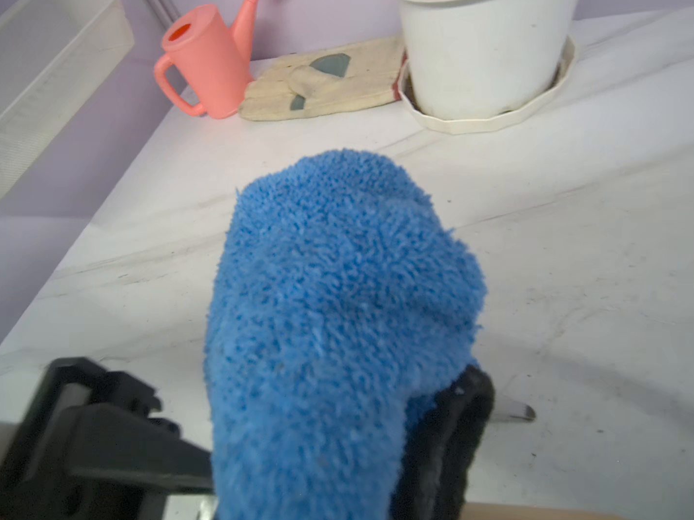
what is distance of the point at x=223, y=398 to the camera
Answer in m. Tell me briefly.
Along the camera's viewing axis, the point at x=223, y=398 is 0.058 m out.
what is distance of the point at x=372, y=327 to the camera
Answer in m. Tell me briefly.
Along the camera's viewing axis, the point at x=372, y=327 is 0.063 m out.
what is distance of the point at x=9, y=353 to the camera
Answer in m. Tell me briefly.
Along the camera's viewing axis, the point at x=9, y=353 is 0.392 m out.
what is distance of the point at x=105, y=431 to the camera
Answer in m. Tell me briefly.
Along the camera's viewing axis, the point at x=105, y=431 is 0.094 m out.
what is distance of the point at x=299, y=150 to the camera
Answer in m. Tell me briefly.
Along the camera's viewing axis, the point at x=299, y=150 is 0.427 m out.
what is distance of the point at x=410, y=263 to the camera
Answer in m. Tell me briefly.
Along the camera's viewing axis, the point at x=410, y=263 is 0.073 m out.
